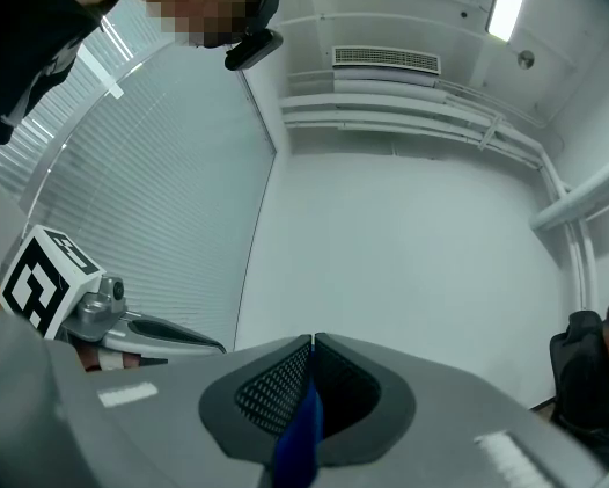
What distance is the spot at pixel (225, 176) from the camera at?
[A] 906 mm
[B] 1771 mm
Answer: [A]
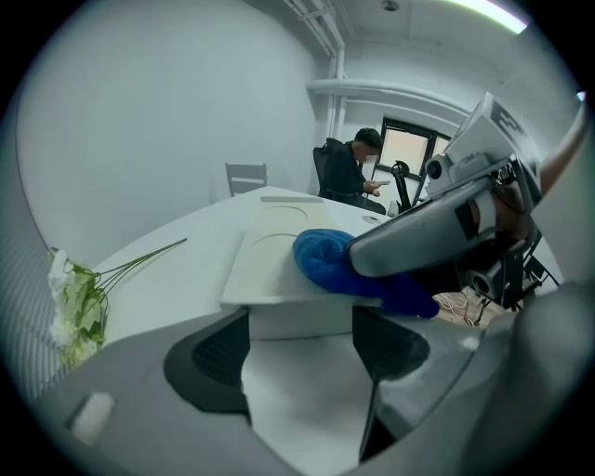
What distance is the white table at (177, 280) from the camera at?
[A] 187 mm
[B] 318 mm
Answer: [A]
